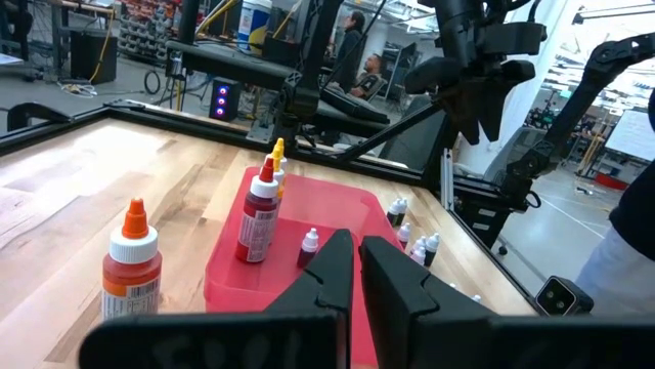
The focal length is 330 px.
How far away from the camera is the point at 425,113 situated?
81.7 cm

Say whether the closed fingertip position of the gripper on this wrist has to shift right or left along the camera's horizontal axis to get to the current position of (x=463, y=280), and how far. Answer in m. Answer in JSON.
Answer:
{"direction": "right", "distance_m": 0.184}

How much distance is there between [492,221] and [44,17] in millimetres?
4611

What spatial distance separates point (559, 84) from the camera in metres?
3.84

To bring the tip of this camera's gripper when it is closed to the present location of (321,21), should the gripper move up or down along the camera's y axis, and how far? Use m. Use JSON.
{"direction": "up", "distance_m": 0.328}

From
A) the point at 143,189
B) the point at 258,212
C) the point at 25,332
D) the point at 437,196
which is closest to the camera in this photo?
the point at 25,332

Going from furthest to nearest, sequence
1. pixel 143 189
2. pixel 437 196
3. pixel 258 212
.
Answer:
pixel 437 196 → pixel 143 189 → pixel 258 212

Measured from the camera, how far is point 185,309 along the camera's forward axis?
30.9 cm

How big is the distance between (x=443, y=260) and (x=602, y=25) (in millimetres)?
4485

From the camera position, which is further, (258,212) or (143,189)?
(143,189)

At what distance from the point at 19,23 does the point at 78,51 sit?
1.586 feet

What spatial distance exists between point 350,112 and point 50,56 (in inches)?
159.69

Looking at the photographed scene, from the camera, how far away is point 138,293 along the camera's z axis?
23.6cm

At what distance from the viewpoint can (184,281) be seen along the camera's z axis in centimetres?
34.3

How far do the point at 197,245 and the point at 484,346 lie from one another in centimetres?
40.9

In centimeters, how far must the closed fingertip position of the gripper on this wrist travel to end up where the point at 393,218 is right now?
47.8

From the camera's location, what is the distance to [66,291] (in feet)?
0.96

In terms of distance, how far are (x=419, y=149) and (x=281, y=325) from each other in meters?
0.95

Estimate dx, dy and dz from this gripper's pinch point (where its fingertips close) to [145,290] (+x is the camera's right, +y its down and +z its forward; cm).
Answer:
(-14.4, 5.5, 12.9)

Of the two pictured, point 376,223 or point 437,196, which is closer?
point 376,223

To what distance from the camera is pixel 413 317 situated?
0.06 meters

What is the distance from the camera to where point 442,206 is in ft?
2.52

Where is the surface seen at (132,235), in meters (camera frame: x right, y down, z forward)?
(-0.137, 0.033, 0.228)

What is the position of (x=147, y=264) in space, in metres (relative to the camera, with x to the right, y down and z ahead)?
(-0.130, 0.055, 0.235)

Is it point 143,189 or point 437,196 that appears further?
point 437,196

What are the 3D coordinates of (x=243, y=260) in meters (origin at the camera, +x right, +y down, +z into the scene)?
(-0.102, 0.085, 0.387)

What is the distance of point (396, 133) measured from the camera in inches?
33.08
